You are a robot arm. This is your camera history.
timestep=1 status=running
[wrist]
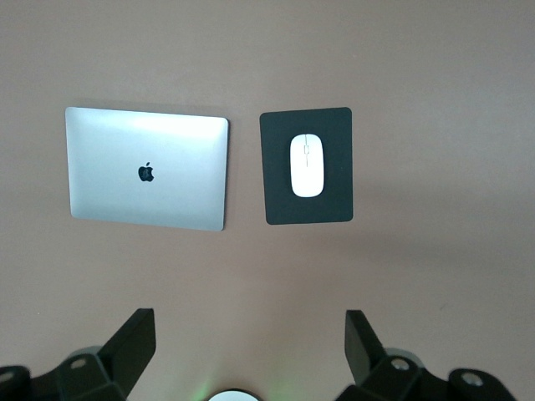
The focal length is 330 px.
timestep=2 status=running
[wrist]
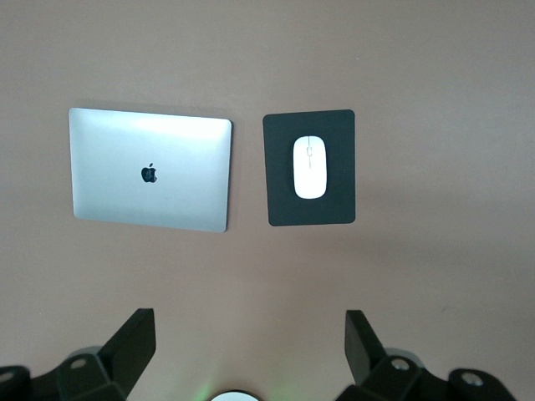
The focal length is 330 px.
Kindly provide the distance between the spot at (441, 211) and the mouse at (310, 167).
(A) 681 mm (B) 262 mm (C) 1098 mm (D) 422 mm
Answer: (B) 262 mm
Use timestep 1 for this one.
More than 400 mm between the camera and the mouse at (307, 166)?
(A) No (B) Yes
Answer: (B) Yes
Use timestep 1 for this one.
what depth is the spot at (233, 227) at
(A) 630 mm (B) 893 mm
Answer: (A) 630 mm
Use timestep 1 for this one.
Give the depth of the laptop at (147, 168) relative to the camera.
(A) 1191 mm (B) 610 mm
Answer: (B) 610 mm
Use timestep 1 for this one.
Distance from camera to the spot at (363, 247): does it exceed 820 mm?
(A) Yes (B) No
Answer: (B) No
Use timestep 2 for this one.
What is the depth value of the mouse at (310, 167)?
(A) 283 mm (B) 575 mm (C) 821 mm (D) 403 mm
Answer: (B) 575 mm
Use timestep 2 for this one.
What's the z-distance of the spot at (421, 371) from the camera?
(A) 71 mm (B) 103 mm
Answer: (B) 103 mm
